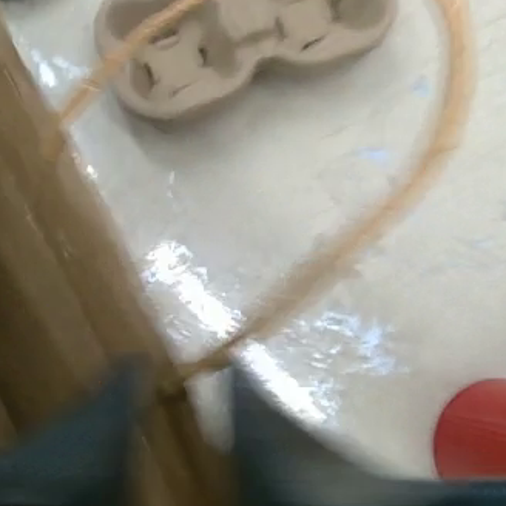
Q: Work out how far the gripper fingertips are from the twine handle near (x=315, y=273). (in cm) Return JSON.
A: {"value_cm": 34.1}
